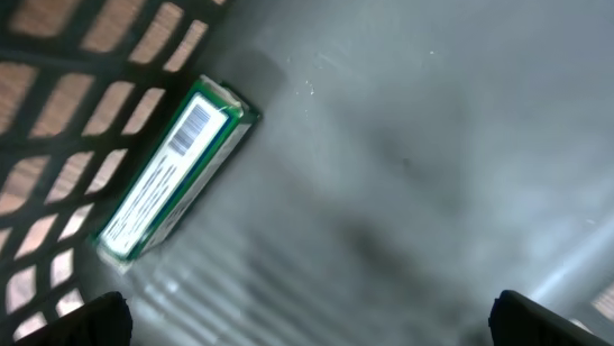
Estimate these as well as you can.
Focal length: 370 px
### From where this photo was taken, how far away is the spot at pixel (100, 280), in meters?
It's about 0.213 meters away.

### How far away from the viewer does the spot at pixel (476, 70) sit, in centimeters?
It's about 17.7 centimeters away.

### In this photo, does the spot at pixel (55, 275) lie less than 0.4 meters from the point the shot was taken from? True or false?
True

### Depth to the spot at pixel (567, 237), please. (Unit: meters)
Looks like 0.187 meters.

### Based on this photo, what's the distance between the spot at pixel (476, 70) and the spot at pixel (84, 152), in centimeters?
Looks like 18.5 centimeters.

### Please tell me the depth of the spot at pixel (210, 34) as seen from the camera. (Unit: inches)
Estimated at 7.1 inches.

